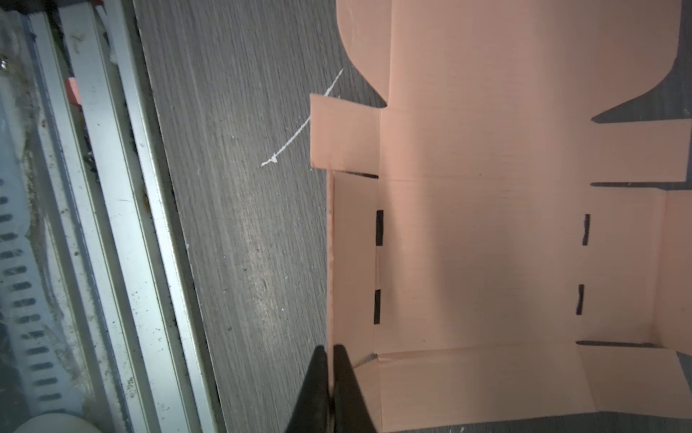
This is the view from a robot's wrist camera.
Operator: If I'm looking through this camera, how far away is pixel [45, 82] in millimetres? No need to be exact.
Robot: 159 millimeters
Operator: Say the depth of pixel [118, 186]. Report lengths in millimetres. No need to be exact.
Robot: 166 millimeters
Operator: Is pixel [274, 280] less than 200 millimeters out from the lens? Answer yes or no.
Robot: yes
